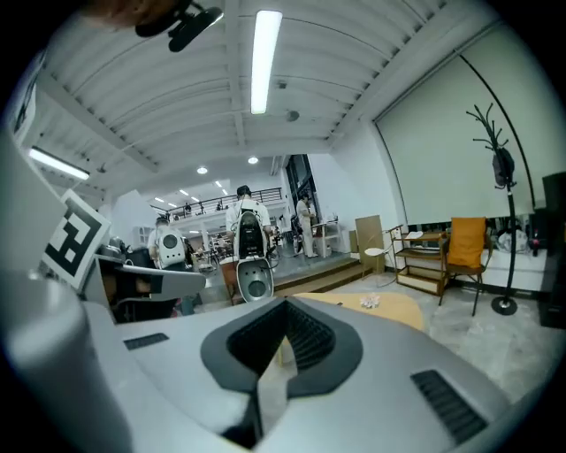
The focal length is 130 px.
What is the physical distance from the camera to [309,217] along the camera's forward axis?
311.1cm

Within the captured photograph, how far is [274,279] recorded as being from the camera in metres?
2.418

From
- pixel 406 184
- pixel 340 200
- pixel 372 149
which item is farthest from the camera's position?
pixel 340 200

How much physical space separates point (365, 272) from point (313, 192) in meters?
3.484

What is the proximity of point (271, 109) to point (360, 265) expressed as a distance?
3.104 m

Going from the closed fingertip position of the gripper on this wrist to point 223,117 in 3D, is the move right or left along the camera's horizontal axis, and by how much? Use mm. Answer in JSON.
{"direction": "left", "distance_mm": 916}

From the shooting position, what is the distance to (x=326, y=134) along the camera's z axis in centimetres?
250.4

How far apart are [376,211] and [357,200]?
483 mm

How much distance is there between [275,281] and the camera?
226.6 centimetres

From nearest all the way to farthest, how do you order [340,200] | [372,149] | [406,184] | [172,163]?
[406,184] < [372,149] < [172,163] < [340,200]

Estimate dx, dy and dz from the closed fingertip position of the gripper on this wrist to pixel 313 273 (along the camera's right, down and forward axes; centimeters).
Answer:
(50.4, 70.3, 218.7)

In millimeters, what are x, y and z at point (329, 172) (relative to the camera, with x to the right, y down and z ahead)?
(1092, -1450, 3088)

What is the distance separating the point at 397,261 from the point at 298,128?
288.4 cm

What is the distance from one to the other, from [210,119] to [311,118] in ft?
5.534

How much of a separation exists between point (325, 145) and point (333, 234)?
6.716 feet

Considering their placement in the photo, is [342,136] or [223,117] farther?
[342,136]

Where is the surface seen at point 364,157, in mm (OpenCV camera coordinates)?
(1370, -1269, 1949)

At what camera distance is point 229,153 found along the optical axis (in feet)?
7.257

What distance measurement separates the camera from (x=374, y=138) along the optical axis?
1.651 meters

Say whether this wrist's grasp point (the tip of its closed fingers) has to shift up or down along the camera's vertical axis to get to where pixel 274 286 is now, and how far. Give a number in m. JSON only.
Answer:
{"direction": "down", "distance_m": 0.850}

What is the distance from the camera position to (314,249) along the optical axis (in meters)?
3.402

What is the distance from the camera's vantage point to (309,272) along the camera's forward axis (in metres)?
2.429

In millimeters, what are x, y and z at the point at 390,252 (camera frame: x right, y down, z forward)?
(1687, 342, 1821)

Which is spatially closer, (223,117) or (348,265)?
(223,117)

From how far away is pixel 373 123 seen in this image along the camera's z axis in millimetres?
1667

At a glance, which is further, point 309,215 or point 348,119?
point 309,215

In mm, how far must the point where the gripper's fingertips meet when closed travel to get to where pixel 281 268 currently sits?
2766
